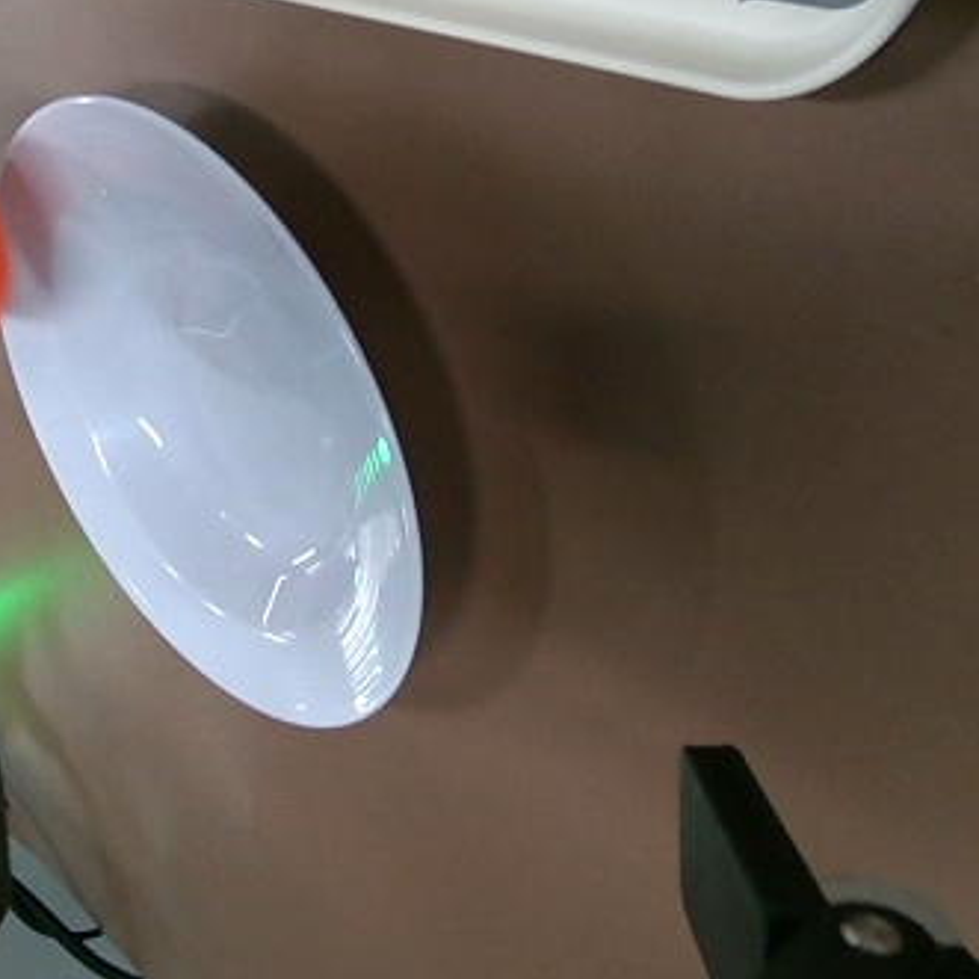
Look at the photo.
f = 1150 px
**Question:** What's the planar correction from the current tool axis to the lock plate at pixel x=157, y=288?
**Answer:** Lock plate not found.

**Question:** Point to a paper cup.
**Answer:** Not in the image.

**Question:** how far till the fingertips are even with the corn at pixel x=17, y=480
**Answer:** Corn not found.

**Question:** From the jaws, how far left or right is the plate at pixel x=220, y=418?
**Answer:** 2.3 inches left.

